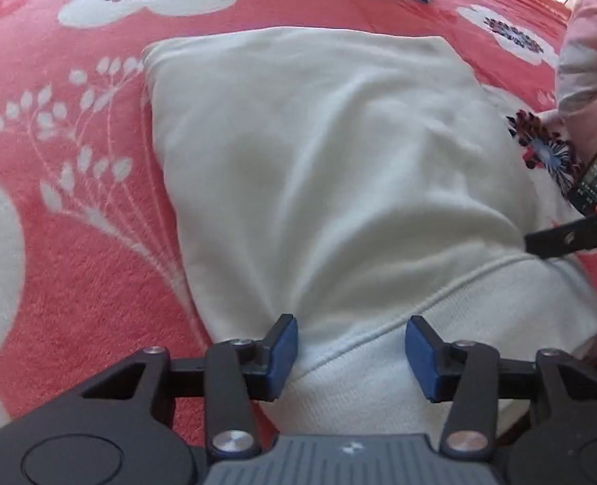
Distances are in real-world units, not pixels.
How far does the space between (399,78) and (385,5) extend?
0.965 feet

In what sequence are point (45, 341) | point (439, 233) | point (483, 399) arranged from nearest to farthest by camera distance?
1. point (483, 399)
2. point (45, 341)
3. point (439, 233)

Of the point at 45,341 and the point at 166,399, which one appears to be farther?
the point at 45,341

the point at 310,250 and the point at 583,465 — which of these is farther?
the point at 310,250

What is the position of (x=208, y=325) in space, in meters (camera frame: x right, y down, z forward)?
(-0.037, 0.033, 0.156)

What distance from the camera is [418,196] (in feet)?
0.603

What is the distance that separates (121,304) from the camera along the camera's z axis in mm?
162

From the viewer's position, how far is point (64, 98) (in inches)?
8.88

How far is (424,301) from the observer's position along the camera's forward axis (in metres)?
0.153

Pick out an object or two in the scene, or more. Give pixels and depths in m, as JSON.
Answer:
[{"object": "folded cream-white cotton garment", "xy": [326, 167], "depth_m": 0.192}]

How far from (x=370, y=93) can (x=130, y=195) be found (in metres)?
0.154

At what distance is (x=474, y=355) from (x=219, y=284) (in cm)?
10.7

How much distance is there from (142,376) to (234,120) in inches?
5.79

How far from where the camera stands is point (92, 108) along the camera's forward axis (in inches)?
8.87

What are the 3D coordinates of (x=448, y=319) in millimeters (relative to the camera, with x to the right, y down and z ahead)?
(59, 31, 148)

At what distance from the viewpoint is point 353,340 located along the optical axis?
143 millimetres

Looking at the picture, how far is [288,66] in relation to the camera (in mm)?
233

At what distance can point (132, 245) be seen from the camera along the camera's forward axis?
179 millimetres
